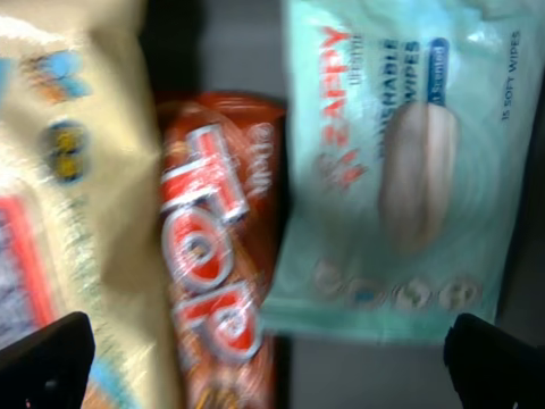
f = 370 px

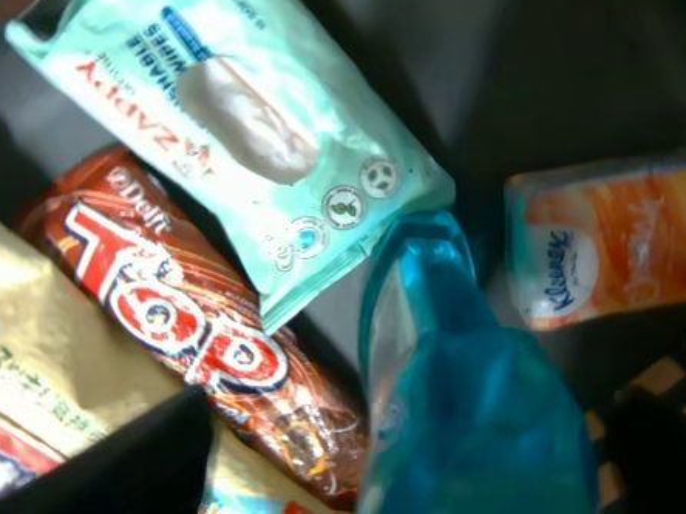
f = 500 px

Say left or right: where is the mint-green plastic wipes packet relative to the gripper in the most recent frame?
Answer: left
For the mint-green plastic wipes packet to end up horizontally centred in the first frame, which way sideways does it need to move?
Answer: left
